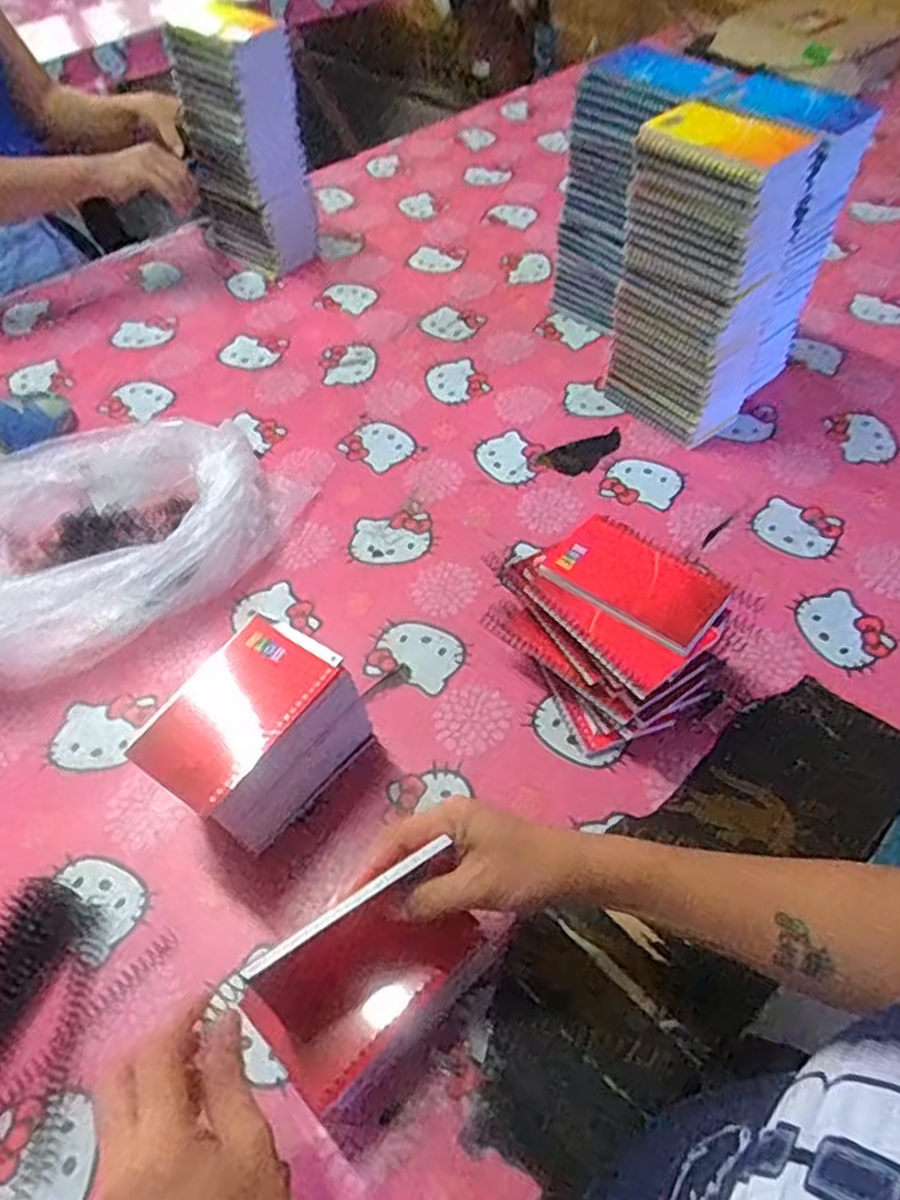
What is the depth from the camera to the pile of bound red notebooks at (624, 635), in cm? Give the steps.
Opposite edges: (540, 549), (675, 724)
True span across the line of sight: about 18.4 cm
Apparent span = sqrt((675 - 540)^2 + (724 - 549)^2) = 221 px
Focal length: about 770 px
Distance = focal length * true span / apparent span = 770 * 18.4 / 221 = 64.1 cm
